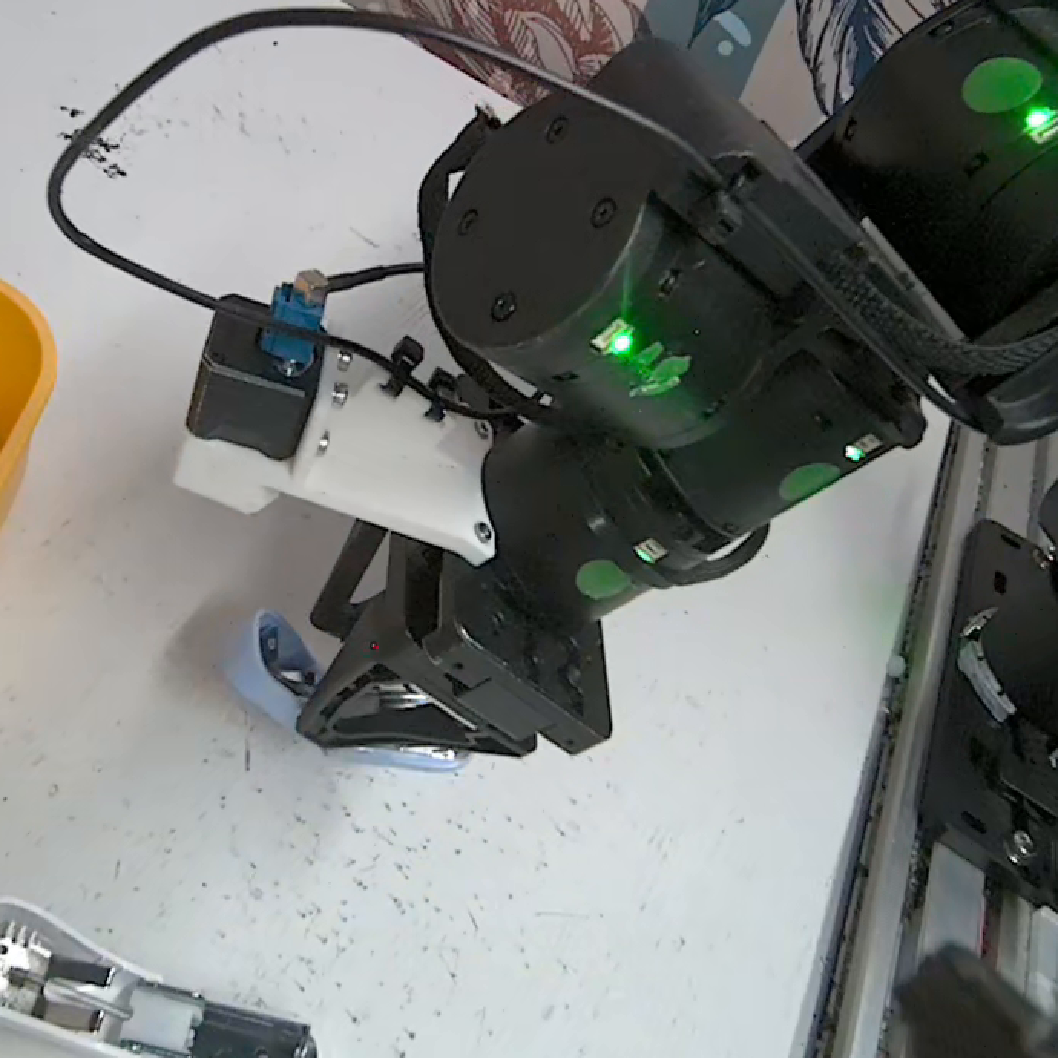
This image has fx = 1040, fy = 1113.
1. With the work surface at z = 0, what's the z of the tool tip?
251 millimeters.
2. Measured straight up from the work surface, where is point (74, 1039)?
18 millimeters.
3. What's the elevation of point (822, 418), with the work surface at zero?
209 millimeters.
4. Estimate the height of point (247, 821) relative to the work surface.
0 millimeters.
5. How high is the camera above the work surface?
350 millimeters.
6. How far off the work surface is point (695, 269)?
243 millimeters.
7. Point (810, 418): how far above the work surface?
209 millimeters.
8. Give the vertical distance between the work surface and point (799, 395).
214 millimeters.
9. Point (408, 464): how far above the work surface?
149 millimeters.
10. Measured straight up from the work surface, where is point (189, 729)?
0 millimeters.
